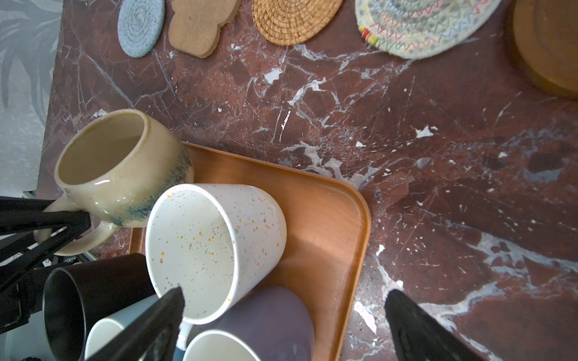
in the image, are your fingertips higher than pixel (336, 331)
Yes
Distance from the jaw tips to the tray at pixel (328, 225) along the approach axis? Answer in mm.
94 millimeters
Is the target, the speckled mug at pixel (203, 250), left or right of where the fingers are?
Left
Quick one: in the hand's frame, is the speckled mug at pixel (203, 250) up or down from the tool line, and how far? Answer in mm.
58 millimeters down
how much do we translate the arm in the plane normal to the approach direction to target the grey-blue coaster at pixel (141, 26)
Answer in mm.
209 millimeters left, then 146 millimeters up
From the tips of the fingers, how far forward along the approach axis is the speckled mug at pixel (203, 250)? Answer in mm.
89 millimeters
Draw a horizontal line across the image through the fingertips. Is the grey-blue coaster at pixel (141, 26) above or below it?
Above
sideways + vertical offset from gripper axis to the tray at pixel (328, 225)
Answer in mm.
47 millimeters right, then 35 millimeters down
